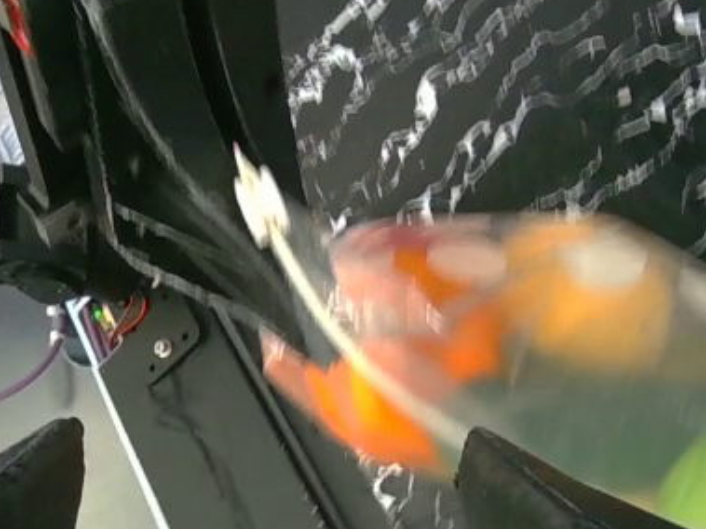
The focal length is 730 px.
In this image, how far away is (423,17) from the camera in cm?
52.0

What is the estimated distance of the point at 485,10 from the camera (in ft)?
1.636

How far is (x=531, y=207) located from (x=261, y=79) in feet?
0.962

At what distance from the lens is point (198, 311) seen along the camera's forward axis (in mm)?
556

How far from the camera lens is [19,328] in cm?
66.1

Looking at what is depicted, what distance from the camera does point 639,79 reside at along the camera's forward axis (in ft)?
1.450

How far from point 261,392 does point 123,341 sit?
14.4cm

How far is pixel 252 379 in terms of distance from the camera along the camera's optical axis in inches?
20.69

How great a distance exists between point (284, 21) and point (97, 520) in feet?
1.396

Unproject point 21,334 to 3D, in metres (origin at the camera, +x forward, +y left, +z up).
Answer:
(0.658, 0.314, -0.065)

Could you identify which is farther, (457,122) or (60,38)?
(457,122)

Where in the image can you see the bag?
(561, 343)

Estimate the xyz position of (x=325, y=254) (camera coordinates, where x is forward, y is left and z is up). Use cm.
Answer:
(21.0, 0.8, 0.3)

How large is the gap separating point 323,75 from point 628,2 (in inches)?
8.03

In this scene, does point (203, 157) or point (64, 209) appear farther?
point (64, 209)

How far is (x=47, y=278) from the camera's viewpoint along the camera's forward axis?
0.486 meters

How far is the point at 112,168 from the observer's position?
0.653 ft

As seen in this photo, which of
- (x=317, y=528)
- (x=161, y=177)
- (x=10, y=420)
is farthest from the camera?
(x=10, y=420)
